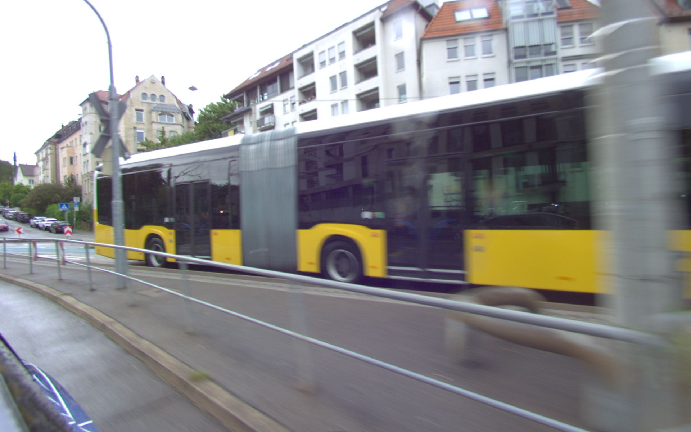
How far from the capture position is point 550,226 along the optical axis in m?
5.06

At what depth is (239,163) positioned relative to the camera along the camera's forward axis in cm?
811

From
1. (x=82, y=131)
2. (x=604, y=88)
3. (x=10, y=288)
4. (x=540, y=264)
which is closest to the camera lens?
(x=604, y=88)

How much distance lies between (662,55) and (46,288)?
941cm

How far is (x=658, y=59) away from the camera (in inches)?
105

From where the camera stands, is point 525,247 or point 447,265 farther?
point 447,265

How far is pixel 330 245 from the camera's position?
6.86 meters

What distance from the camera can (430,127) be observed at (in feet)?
18.9

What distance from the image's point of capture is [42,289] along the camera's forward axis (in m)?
7.04

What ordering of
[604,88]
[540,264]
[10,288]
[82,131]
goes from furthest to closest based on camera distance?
[82,131] → [10,288] → [540,264] → [604,88]

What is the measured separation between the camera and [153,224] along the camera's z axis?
979 centimetres

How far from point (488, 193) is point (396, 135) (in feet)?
9.39

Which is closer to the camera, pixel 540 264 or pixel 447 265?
pixel 540 264

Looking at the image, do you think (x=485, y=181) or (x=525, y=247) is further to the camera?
(x=485, y=181)

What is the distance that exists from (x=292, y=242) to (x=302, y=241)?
31 cm

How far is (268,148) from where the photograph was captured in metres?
7.75

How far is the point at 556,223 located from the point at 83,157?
72736 millimetres

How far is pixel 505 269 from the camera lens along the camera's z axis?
5319mm

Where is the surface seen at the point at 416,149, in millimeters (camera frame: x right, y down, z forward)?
(1280, -1063, 6055)

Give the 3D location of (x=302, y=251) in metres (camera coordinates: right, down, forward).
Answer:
(-0.76, 0.72, 7.22)

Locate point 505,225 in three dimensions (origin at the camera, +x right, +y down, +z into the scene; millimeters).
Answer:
(2465, 160, 5346)

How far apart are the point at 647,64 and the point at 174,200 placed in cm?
942

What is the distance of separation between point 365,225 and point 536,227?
274cm
